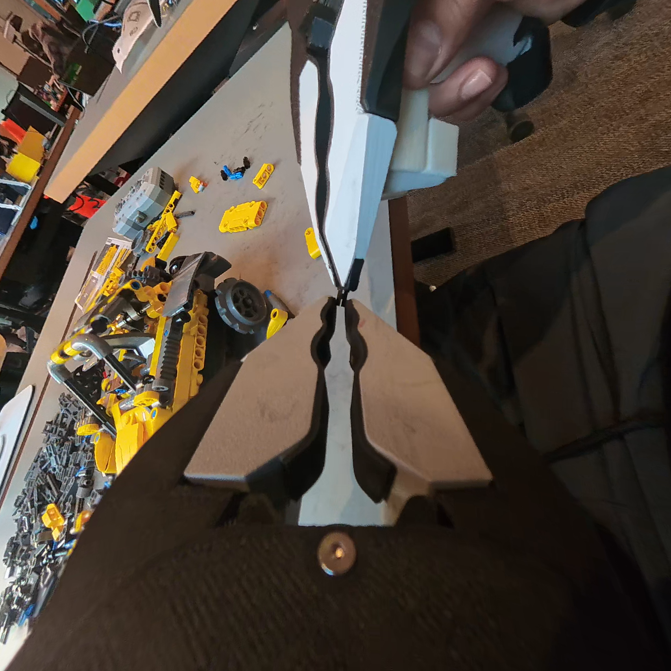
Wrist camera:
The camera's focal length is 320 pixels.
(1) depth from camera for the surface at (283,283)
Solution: 230 millimeters
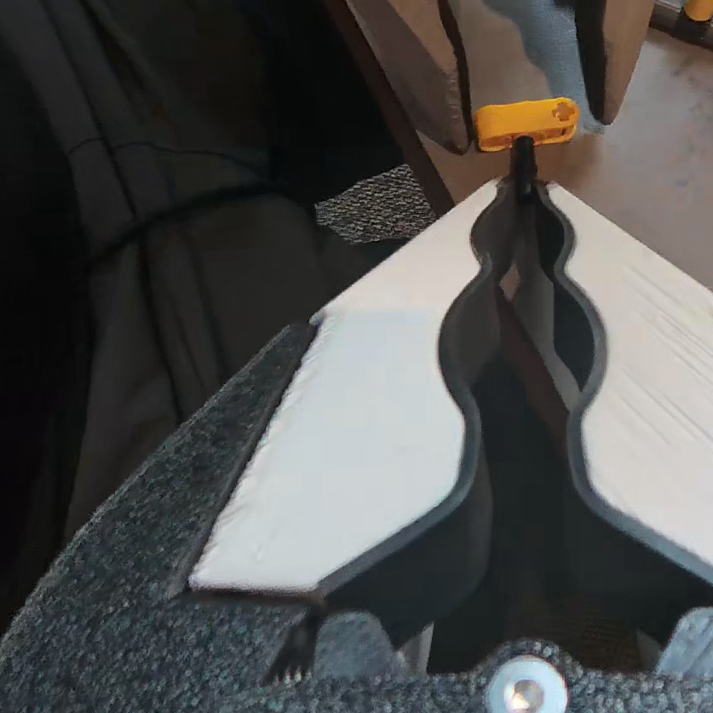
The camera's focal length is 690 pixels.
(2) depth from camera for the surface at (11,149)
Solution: 240 millimeters
